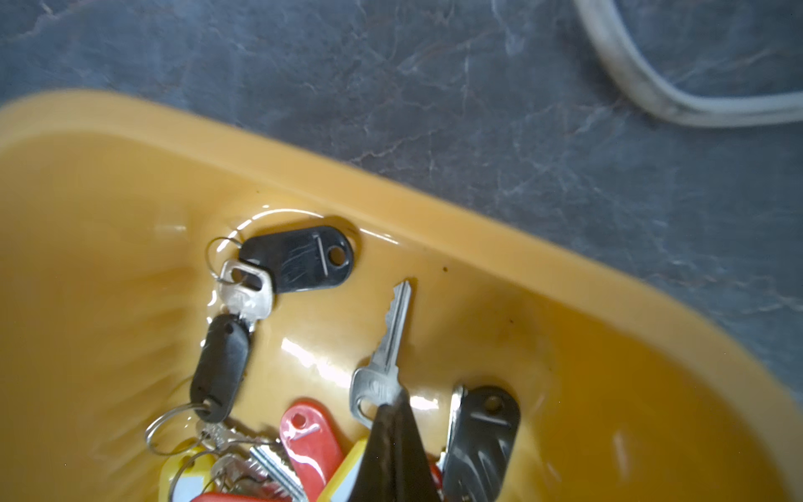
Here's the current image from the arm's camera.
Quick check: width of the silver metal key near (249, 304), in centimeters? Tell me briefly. 2.6 cm or so.
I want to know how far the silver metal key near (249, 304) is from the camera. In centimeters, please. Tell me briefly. 11.2 cm.
